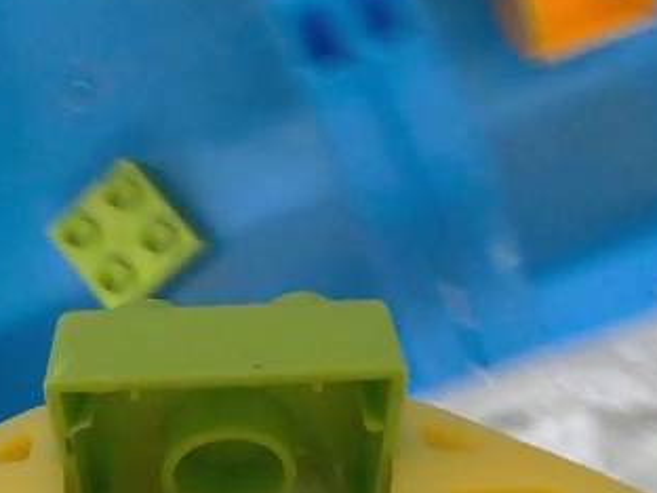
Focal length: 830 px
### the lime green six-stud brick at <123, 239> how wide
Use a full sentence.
A gripper closing on the lime green six-stud brick at <123, 239> needs an opening of about 32 millimetres.

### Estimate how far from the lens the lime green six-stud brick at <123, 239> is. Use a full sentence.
The camera is separated from the lime green six-stud brick at <123, 239> by 226 millimetres.

